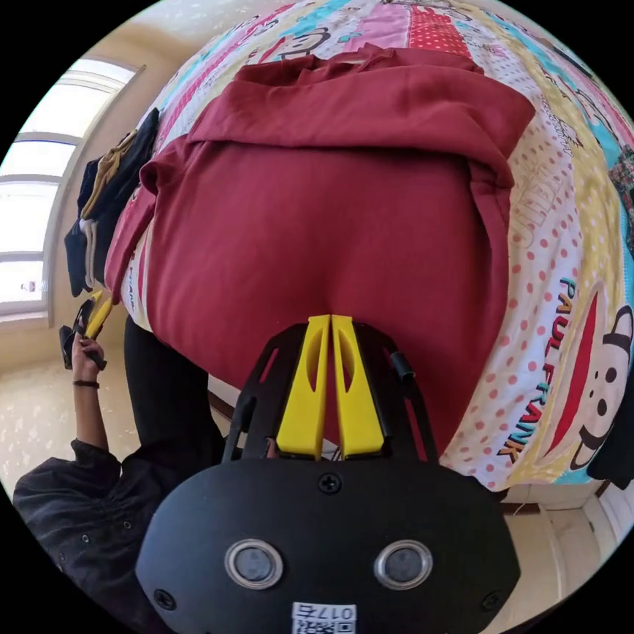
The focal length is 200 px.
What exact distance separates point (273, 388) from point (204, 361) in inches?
7.40

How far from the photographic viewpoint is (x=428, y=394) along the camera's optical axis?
136 mm

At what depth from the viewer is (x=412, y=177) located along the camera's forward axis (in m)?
0.13

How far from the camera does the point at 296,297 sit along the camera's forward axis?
0.552 feet

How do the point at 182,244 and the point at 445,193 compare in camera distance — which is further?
the point at 182,244

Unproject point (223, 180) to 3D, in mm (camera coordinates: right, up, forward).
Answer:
(-116, 166, 206)

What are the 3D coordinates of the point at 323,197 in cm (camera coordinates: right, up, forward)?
(0.4, 10.0, 15.6)

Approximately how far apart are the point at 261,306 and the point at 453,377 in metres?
0.17

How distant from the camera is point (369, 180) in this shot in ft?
0.47

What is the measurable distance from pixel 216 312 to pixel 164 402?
0.993 feet

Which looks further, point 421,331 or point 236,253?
point 236,253

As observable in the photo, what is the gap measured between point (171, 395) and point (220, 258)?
1.074 feet

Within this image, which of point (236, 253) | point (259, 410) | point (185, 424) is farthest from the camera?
point (185, 424)

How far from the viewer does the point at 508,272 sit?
0.11 meters

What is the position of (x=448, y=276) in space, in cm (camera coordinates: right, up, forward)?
(9.4, 3.0, 12.7)

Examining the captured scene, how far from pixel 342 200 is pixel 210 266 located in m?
0.15

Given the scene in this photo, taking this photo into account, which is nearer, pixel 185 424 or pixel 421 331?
pixel 421 331

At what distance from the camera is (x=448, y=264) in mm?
126

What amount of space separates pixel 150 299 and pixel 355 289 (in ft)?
1.08

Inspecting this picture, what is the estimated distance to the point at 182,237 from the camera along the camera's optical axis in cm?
23.5

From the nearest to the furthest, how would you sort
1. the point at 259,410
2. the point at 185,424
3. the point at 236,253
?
the point at 259,410, the point at 236,253, the point at 185,424

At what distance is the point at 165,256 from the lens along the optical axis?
0.25 meters

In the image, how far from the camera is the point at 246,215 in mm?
188
